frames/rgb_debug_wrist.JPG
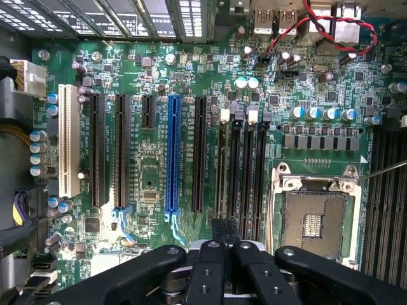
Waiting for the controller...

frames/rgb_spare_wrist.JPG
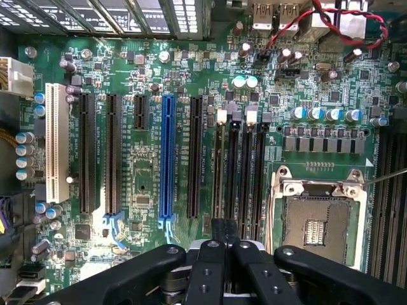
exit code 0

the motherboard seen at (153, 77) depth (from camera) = 18.6cm
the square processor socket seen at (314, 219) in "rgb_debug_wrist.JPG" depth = 20.4cm
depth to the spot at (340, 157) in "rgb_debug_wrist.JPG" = 20.1cm
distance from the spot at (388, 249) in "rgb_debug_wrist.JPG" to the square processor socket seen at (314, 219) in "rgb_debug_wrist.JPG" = 6.8cm
